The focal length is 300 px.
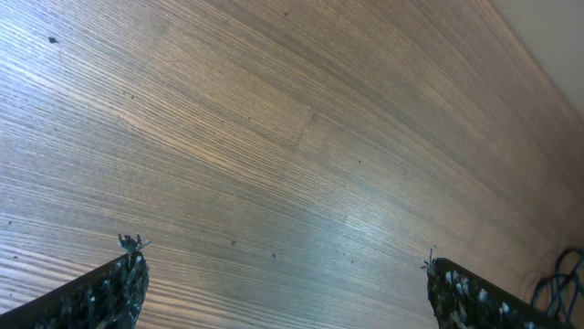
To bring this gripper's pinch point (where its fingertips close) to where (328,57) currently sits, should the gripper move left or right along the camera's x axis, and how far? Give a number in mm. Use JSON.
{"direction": "right", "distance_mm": 41}

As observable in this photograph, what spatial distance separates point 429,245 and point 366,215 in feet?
0.46

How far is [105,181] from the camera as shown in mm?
252

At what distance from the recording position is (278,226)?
330 millimetres

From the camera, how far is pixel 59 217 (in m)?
0.24

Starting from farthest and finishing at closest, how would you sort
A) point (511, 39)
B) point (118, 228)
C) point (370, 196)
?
point (511, 39), point (370, 196), point (118, 228)

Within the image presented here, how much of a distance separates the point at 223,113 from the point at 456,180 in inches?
14.45

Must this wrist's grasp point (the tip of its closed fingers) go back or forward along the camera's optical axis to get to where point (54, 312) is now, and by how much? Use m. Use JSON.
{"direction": "back", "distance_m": 0.036}

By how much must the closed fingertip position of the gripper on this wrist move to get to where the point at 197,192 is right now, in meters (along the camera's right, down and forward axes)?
(-0.091, -0.008, 0.192)

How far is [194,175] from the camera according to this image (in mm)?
284

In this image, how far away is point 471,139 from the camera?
455 millimetres

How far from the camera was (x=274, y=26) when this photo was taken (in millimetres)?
298

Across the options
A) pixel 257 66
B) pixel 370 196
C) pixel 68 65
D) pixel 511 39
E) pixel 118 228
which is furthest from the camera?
pixel 511 39

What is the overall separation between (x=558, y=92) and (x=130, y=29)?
2.293 ft

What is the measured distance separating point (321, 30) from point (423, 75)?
0.537 ft

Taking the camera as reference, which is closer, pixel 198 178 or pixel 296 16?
pixel 198 178

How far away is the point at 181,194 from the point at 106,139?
0.08 metres

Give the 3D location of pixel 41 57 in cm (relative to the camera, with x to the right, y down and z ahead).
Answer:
(-19.2, -8.2, 22.3)

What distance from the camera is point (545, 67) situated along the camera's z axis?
0.51 meters

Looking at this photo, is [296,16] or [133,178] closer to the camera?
[133,178]

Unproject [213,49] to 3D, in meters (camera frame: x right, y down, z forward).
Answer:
(-0.075, -0.108, 0.276)

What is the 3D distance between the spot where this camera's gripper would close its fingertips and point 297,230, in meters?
0.25

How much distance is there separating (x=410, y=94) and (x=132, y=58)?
322 millimetres

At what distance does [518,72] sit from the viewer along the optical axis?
19.08 inches

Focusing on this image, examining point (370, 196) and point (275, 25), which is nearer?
point (275, 25)

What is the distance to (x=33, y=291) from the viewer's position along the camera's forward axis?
240 millimetres

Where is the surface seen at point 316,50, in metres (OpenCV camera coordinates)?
(0.026, -0.125, 0.322)
